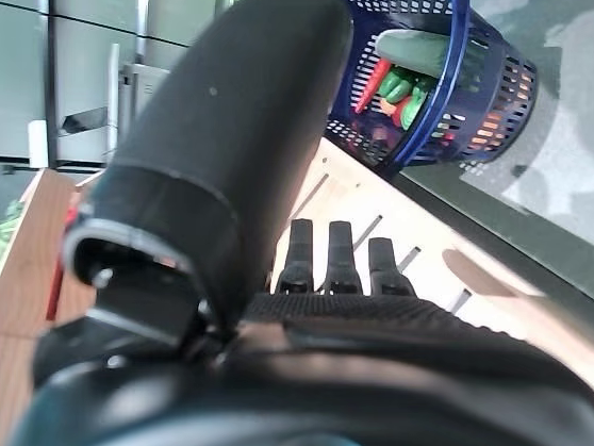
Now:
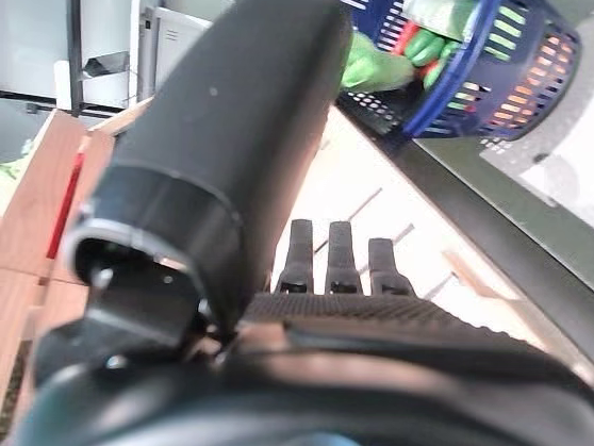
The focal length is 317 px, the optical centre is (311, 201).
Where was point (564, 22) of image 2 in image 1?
[520, 55]
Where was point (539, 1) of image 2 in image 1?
[497, 39]
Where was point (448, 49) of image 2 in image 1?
[417, 86]
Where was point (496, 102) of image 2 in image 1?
[472, 129]
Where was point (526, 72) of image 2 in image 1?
[494, 101]
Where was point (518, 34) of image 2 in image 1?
[484, 68]
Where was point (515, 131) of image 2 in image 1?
[491, 153]
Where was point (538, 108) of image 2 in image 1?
[508, 131]
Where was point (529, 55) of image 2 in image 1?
[495, 86]
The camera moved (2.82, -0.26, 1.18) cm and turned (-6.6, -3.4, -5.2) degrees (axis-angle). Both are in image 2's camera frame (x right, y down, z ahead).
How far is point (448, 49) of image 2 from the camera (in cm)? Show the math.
Same point in image 1: (417, 86)
Lens distortion: small
With the camera's turn undone = (417, 86) rotated by (6.6, 3.4, 5.2) degrees = (457, 51)
Disparity in x = 457 − 448 = 9 px, too small to triangulate
Depth by eye ≈ 65.7 cm
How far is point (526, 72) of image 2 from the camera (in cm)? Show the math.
Same point in image 1: (494, 101)
Lens distortion: small
With the camera's turn undone = (494, 101) rotated by (6.6, 3.4, 5.2) degrees = (539, 74)
Disparity in x = 539 − 526 = 13 px
Pixels from centre = 539 − 311 = 228 px
Depth = (focal length × move right − pixels from centre × move ahead) ÷ disparity = (317 × 2.82 − 228 × 1.18) ÷ 13 = (893.94 − 269.04) ÷ 13 = 624.9 ÷ 13 = 48.1 cm
